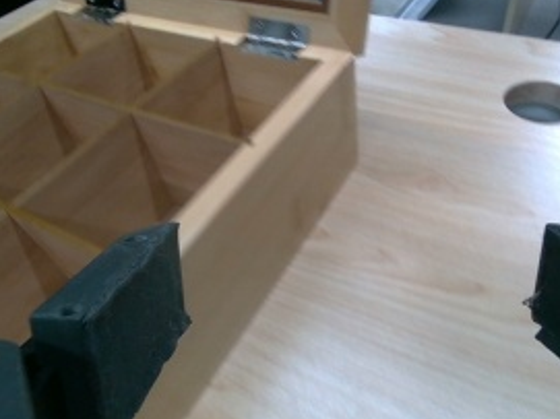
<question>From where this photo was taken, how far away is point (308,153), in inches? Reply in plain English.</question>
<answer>Point (308,153) sits 8.5 inches from the camera.</answer>
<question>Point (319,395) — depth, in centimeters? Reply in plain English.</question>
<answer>Point (319,395) sits 18.7 centimeters from the camera.</answer>
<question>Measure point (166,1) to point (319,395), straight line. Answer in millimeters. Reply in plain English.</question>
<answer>Between point (166,1) and point (319,395), the distance is 237 millimeters.</answer>
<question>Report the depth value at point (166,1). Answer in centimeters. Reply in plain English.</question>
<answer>The z-distance from the camera to point (166,1) is 27.7 centimeters.</answer>
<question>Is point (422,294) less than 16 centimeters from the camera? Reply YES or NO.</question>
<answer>NO</answer>
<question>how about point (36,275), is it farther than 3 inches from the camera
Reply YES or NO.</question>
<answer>YES</answer>
